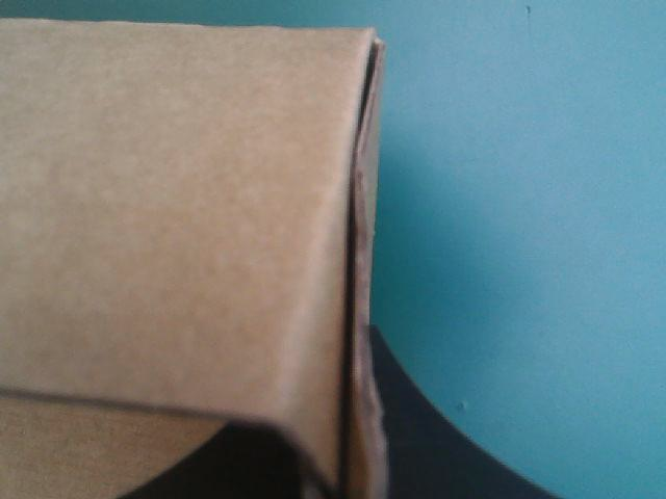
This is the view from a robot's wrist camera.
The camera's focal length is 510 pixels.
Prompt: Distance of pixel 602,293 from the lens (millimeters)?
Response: Its depth is about 212 millimeters.

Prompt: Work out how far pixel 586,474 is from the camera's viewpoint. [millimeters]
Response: Depth: 214 millimeters.

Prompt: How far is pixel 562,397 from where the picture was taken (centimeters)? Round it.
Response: Pixel 562,397 sits about 21 centimeters away.

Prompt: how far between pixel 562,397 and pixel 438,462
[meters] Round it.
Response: About 0.17 meters apart.

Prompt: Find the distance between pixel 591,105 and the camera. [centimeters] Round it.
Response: Approximately 21 centimeters.

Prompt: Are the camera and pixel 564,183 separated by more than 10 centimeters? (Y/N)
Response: Y

